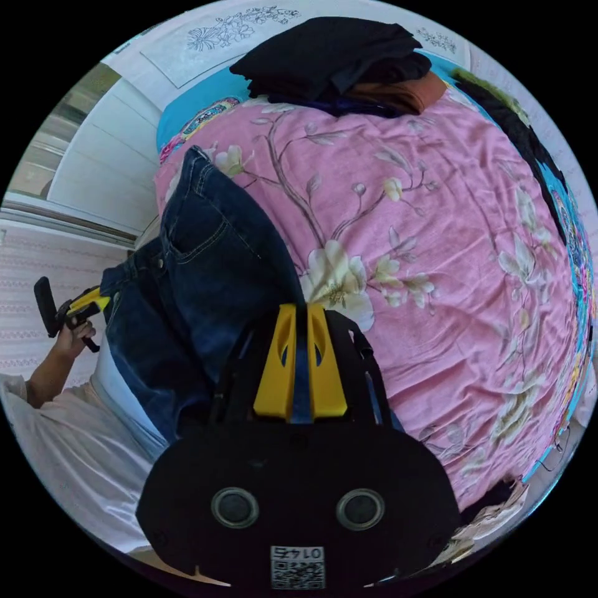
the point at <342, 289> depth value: 18.9 cm.
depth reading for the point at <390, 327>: 17.9 cm.
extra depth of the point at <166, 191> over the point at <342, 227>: 7.8 cm.
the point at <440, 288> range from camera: 16.8 cm.
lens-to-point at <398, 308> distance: 17.7 cm.
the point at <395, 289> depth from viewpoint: 17.8 cm.
